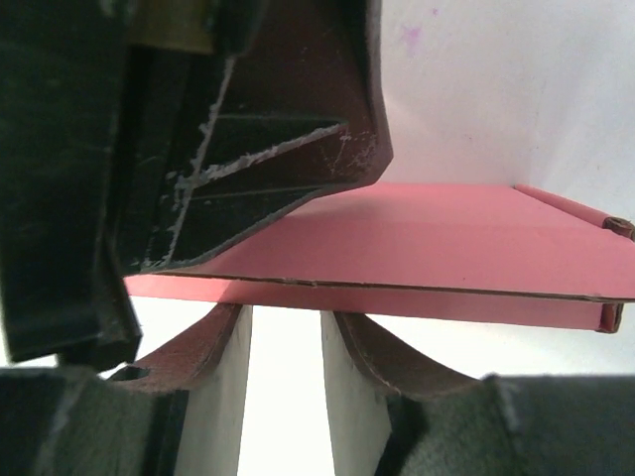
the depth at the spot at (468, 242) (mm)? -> 101
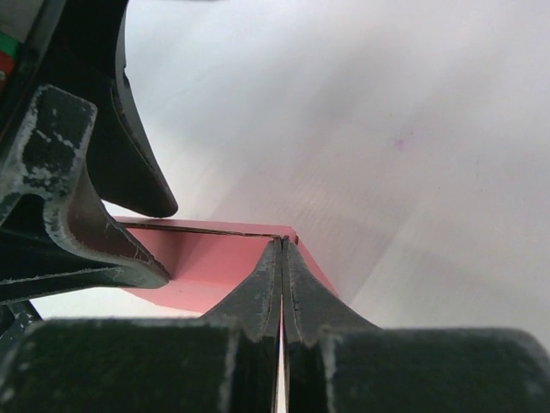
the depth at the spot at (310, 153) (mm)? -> 284
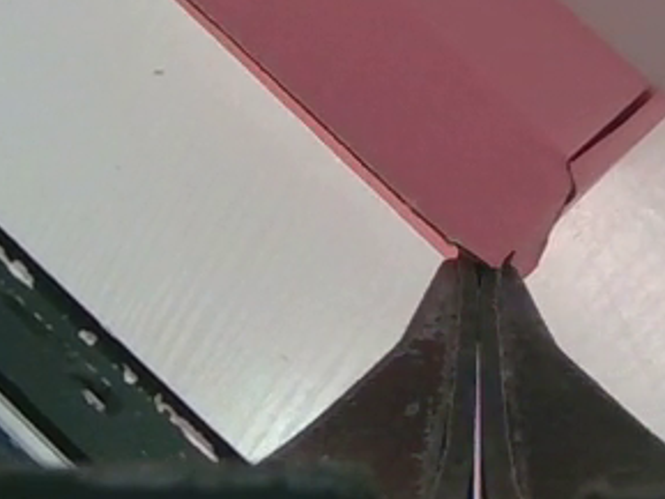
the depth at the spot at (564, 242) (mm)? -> 235
